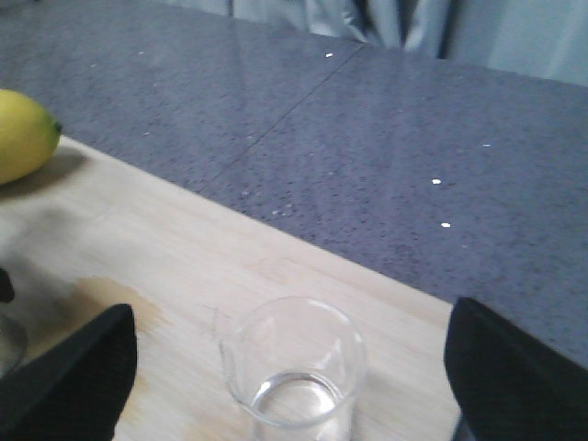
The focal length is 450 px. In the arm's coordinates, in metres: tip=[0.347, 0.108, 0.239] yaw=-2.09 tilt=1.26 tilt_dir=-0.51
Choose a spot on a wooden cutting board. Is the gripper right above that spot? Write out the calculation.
Wooden cutting board: pixel (98, 233)
Spot straight below the gripper: (308, 433)
Offset right in the image: about -0.129 m
Offset up in the image: about 0.150 m
Image right, in the arm's axes = (cos(yaw), sin(yaw)) = (cos(-2.09), sin(-2.09)) = (-0.496, -0.868)
Image up, in the arm's axes = (-sin(yaw), cos(yaw)) = (0.868, -0.496)
Move = offset right * image right + offset up * image up = -0.129 * (-0.496, -0.868) + 0.150 * (0.868, -0.496) = (0.194, 0.038) m
New position = tip + move = (0.347, 0.108) + (0.194, 0.038) = (0.541, 0.146) m
Distance to move = sqrt(0.194^2 + 0.038^2) = 0.198 m
Lined up (within 0.02 m)? 0.198 >= 0.02, so no
